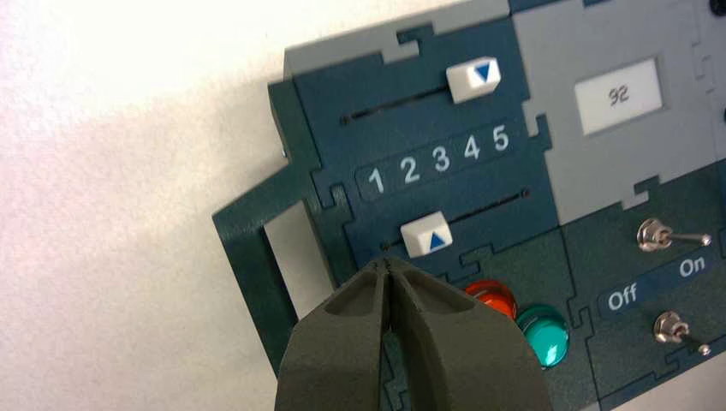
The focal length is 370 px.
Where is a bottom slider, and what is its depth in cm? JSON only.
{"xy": [427, 234], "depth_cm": 15.2}
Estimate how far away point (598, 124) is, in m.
0.179
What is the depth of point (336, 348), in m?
0.074
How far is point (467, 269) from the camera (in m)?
0.170
